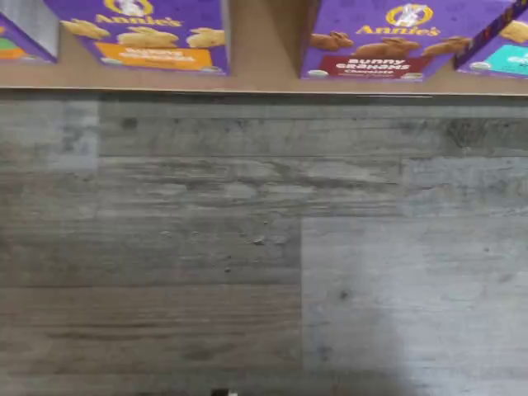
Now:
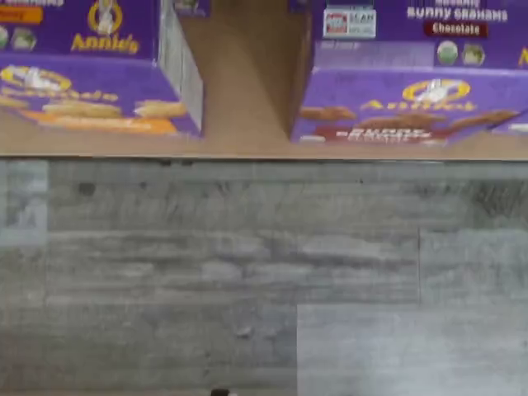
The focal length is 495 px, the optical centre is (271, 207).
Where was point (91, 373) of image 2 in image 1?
[135, 272]
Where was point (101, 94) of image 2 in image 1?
[168, 21]
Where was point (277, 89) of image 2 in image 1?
[288, 36]
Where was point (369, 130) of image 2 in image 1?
[361, 61]
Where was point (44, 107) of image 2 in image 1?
[119, 37]
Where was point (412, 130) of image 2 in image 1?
[394, 61]
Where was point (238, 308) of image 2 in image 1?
[255, 220]
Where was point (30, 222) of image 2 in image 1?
[83, 150]
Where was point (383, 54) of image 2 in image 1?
out of view
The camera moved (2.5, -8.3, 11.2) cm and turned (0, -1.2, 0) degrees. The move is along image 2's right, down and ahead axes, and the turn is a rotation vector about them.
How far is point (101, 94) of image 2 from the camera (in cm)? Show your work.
In image 1: (168, 21)
Lens distortion: small
Without the rotation = (168, 21) rotated by (0, 1.2, 0) degrees = (179, 22)
Disparity in x = 179 - 101 = 78 px
Pixels from centre = 179 - 271 = -92 px
Depth = (focal length × move right - pixels from centre × move ahead) / disparity = (495 × 2.5 - (-92) × 11.2) / 78 = (1237.5 - (-1030.4)) / 78 = 2267.9 / 78 = 29.1 cm
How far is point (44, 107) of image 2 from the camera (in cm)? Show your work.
In image 1: (119, 37)
Lens distortion: small
Without the rotation = (119, 37) rotated by (0, 1.2, 0) degrees = (130, 38)
Disparity in x = 130 - 44 = 86 px
Pixels from centre = 130 - 271 = -141 px
Depth = (focal length × move right - pixels from centre × move ahead) / disparity = (495 × 2.5 - (-141) × 11.2) / 86 = (1237.5 - (-1579.2)) / 86 = 2816.7 / 86 = 32.8 cm
